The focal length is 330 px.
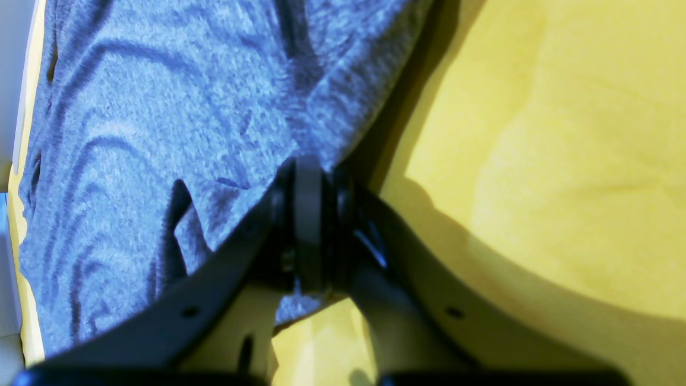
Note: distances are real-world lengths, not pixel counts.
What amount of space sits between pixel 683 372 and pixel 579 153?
5.8 cm

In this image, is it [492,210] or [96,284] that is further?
[96,284]

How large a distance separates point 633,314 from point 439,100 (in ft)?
0.265

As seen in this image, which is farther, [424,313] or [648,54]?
[648,54]

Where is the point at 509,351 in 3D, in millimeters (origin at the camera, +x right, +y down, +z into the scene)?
(26, 25, 51)

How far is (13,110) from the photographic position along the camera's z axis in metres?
0.534

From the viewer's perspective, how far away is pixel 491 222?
0.103m

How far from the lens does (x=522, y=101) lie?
97 mm

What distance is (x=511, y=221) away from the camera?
0.100m

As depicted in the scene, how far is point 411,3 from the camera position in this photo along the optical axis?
104 millimetres

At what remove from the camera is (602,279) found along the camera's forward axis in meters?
0.087

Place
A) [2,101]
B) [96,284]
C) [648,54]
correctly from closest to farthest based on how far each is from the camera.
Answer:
[648,54], [96,284], [2,101]

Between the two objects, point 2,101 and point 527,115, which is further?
point 2,101

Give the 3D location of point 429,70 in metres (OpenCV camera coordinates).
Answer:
(0.030, -0.042, 0.113)

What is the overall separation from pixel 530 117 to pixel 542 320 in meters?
0.060

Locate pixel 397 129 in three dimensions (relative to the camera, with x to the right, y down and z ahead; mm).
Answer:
(20, -23, 119)

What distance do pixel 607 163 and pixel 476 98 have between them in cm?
4.0

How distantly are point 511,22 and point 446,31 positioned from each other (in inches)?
0.79

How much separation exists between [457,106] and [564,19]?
0.035 m

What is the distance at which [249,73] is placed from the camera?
14.7 cm

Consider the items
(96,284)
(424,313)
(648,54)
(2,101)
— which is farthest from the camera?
(2,101)

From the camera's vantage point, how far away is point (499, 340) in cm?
5.3

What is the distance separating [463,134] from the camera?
0.354 ft
